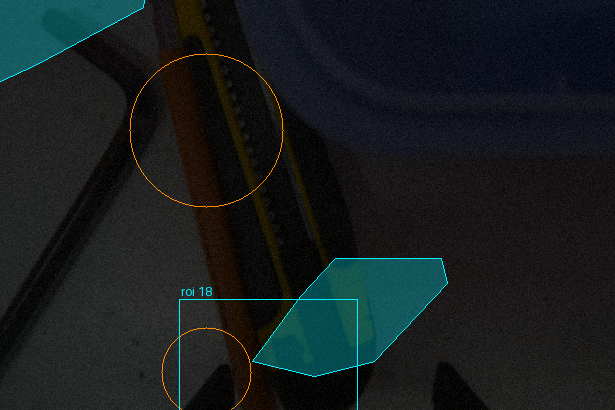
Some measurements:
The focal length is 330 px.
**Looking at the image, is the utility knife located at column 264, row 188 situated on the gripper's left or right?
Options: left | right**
left

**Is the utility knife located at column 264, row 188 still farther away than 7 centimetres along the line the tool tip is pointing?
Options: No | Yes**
No

